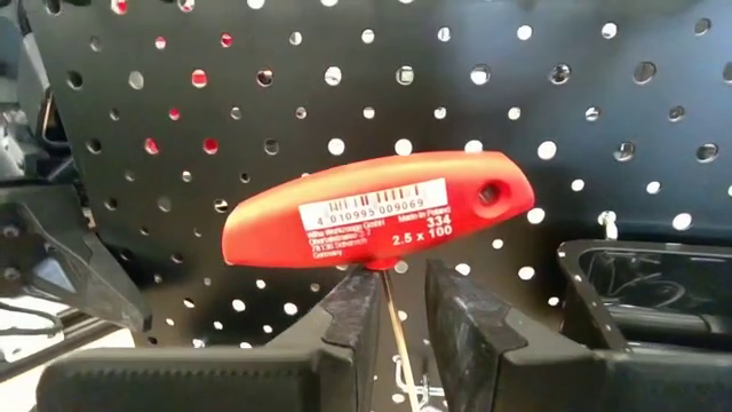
gap fingertips the red T-handled hex key at pixel (374, 210) (centimetres)	2.9
the peg board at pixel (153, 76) offset from fingertips (centimetres; use signs: + is right and up and forward)	(-10.5, +5.4, +7.6)
